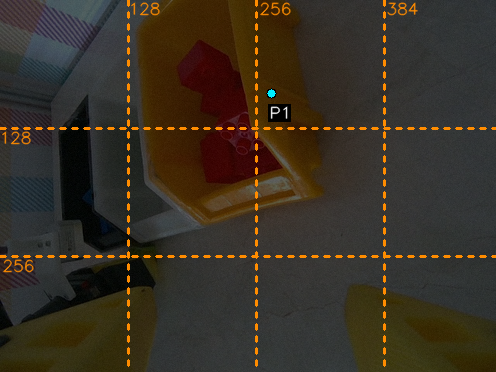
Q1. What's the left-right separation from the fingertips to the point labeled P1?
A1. Right 1.4 centimetres.

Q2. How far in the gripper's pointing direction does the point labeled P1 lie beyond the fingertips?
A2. About 11.8 centimetres.

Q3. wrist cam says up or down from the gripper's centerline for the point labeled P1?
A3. Up.

